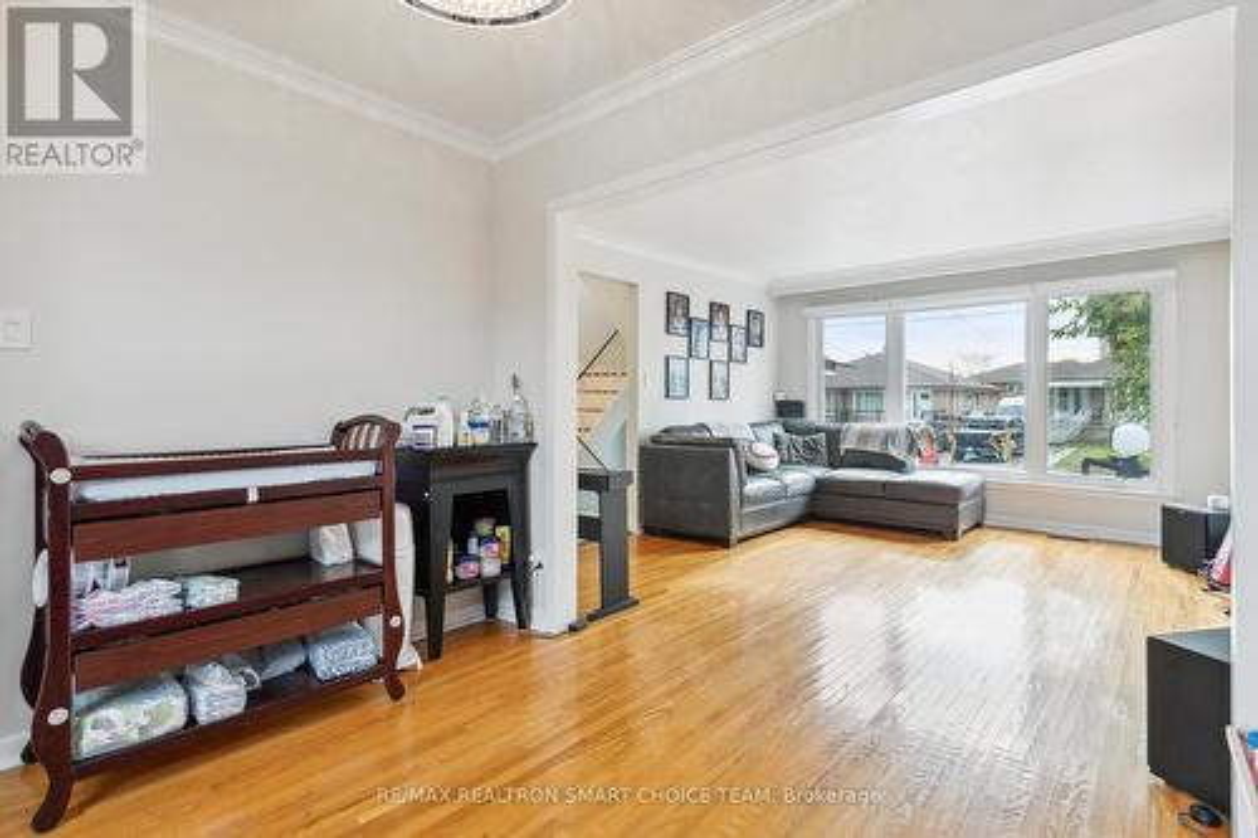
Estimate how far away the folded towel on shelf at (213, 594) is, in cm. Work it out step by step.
Edge pixels: (181, 594), (240, 586)
Actual size: about 17.7 cm
Apparent size = sqrt((240 - 181)^2 + (594 - 586)^2) = 60 px
Focal length: about 620 px
Depth = focal length * actual size / apparent size = 620 * 17.7 / 60 = 182.9 cm
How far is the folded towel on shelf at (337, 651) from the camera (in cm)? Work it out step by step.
Edge pixels: (307, 664), (377, 640)
Actual size: about 25.8 cm
Apparent size = sqrt((377 - 307)^2 + (664 - 640)^2) = 74 px
Depth = focal length * actual size / apparent size = 620 * 25.8 / 74 = 216.2 cm
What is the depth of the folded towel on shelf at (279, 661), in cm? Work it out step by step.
Edge pixels: (250, 668), (305, 652)
Actual size: about 20.1 cm
Apparent size = sqrt((305 - 250)^2 + (668 - 652)^2) = 57 px
Depth = focal length * actual size / apparent size = 620 * 20.1 / 57 = 218.6 cm
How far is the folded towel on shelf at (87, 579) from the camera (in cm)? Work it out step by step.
Edge pixels: (31, 572), (129, 581)
Actual size: about 26.9 cm
Apparent size = sqrt((129 - 31)^2 + (581 - 572)^2) = 98 px
Depth = focal length * actual size / apparent size = 620 * 26.9 / 98 = 170.2 cm
